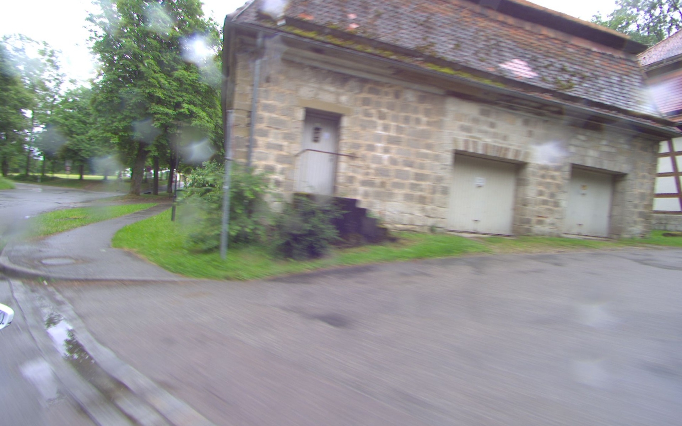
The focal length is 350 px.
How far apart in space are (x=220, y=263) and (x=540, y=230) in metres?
9.56

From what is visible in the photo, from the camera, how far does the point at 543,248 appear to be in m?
9.17

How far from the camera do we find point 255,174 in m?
8.16

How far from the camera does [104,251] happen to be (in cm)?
729

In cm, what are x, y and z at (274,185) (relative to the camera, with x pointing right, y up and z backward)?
(-159, 83, -823)

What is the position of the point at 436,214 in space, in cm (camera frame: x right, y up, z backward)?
(261, 21, -973)

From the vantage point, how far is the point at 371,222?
7767 mm

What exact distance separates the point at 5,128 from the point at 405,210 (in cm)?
5094

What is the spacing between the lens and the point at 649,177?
12369 millimetres

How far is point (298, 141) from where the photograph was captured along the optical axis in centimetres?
841

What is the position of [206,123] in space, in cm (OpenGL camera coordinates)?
(-966, 675, -2484)

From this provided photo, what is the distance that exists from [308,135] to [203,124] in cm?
1854

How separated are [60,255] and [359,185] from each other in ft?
20.9

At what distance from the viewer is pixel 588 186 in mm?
12210

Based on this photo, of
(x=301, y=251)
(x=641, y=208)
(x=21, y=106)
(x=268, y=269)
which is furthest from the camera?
(x=21, y=106)

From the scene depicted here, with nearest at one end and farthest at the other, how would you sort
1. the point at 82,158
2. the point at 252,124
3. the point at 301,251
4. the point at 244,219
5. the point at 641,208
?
the point at 301,251 < the point at 244,219 < the point at 252,124 < the point at 641,208 < the point at 82,158

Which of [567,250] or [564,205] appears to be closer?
[567,250]

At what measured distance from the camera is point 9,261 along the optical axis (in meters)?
5.74

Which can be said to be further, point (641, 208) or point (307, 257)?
point (641, 208)

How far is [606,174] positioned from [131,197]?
92.9ft

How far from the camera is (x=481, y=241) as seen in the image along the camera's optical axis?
925cm

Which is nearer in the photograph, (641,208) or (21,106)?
(641,208)

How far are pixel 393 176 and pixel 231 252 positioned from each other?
451 cm
